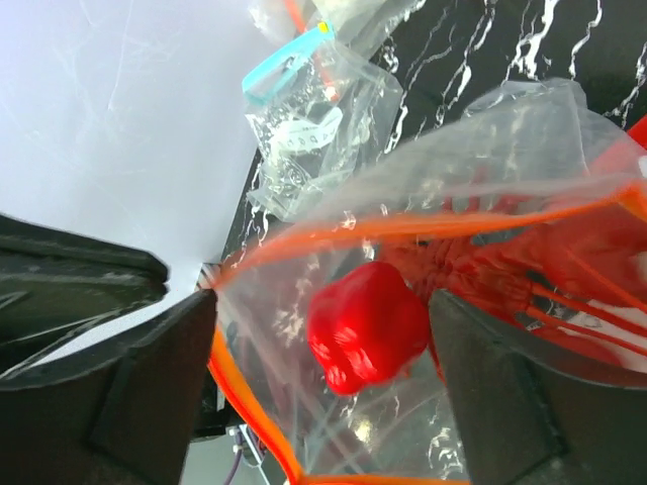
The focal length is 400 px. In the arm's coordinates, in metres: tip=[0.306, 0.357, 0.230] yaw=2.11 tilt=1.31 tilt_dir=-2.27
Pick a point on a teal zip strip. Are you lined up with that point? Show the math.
Teal zip strip: at (287, 59)
Spot straight below the gripper: (553, 325)
Error right in the picture ~ -0.189 m
Error up in the picture ~ 0.296 m
Picture right, in the arm's axes = (cos(yaw), sin(yaw)) = (cos(2.11), sin(2.11)) = (-0.513, 0.858)
Picture up, in the arm's axes = (-sin(yaw), cos(yaw)) = (-0.858, -0.513)
Move = error right * picture right + error up * picture up = -0.189 * (-0.513, 0.858) + 0.296 * (-0.858, -0.513) = (-0.157, -0.314) m
New position = tip + move = (0.306, 0.357) + (-0.157, -0.314) = (0.149, 0.043) m
Distance to move = sqrt((-0.157)**2 + (-0.314)**2) = 0.351 m
Lined up (within 0.02 m)? 0.351 >= 0.02, so no
